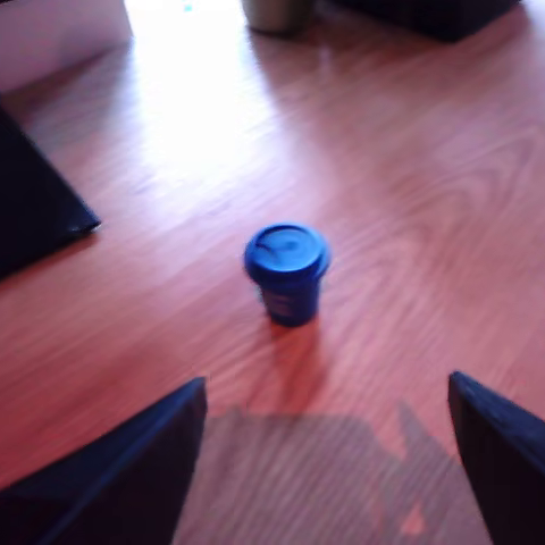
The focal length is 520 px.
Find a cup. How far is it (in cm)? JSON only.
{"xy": [290, 254], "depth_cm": 21.0}
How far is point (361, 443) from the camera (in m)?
0.20
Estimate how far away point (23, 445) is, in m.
0.20
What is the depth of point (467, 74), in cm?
37.5
